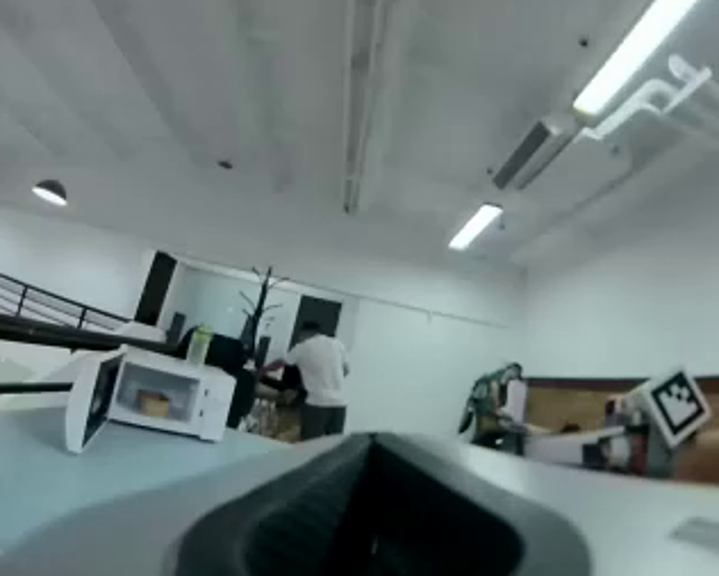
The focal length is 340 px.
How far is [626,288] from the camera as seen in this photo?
305.6 cm

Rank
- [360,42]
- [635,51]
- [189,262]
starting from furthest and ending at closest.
[189,262]
[360,42]
[635,51]

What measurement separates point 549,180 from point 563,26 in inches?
46.73

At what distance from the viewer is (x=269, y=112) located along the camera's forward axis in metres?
3.613

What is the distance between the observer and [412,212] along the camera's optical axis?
5109 mm

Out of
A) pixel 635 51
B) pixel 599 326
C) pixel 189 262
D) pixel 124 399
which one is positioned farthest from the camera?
pixel 189 262

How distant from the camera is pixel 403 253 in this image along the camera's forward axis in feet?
17.252

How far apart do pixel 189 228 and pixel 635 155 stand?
586.3 cm

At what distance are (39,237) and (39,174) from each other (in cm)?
135.4

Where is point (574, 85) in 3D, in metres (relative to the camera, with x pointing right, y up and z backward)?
(1.715, 1.574, -2.199)

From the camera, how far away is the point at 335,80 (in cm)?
296.7

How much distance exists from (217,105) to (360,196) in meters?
2.238

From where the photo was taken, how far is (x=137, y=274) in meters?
5.025

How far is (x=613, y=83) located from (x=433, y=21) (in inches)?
52.41

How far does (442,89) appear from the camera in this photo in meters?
2.719

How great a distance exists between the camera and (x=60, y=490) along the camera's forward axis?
1.704 feet

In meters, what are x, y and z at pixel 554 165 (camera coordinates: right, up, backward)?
(1.486, 0.917, -2.320)

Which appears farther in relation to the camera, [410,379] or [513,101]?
[410,379]

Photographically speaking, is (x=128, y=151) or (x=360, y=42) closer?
(x=360, y=42)

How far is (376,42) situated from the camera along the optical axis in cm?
217.5

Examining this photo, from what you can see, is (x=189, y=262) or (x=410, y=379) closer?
(x=410, y=379)

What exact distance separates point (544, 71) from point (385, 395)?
4.349 m

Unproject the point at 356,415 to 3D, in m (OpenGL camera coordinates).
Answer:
(-0.043, -1.851, -4.843)
